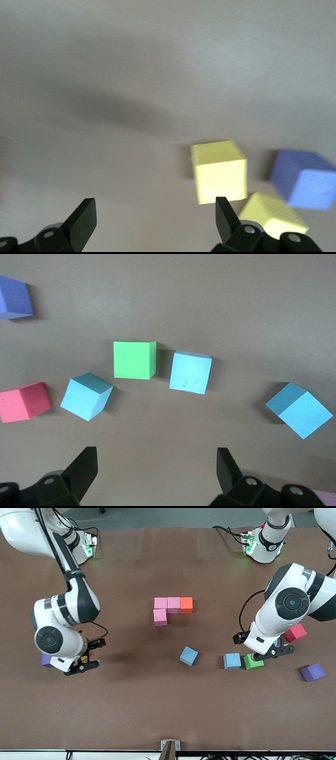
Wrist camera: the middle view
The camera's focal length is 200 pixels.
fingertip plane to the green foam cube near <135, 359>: 17.6 cm
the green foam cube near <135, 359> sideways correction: Left 4.5 cm
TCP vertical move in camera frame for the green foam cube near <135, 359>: Up
